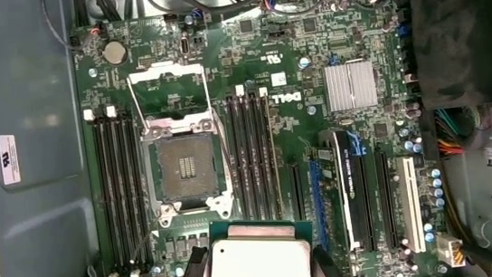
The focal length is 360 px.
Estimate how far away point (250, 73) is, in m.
0.332
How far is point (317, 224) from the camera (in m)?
0.329
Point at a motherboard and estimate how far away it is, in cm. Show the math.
Location: (259, 114)
Edge pixels: (89, 171), (421, 138)
Apparent span = sqrt((421 - 89)^2 + (171 - 138)^2) = 334 px
Real span ≈ 30.5 cm
Depth = focal length * real span / apparent span = 360 * 30.5 / 334 = 32.9 cm
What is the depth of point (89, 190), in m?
0.326
